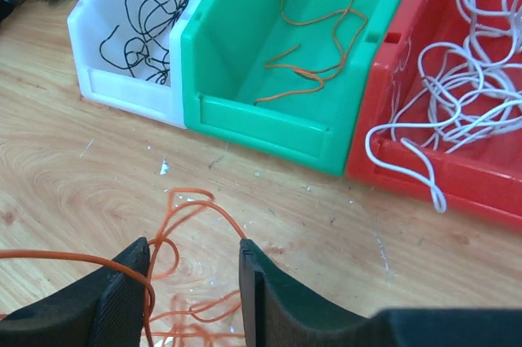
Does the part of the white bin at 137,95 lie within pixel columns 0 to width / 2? yes
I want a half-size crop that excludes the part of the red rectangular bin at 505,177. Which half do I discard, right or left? right
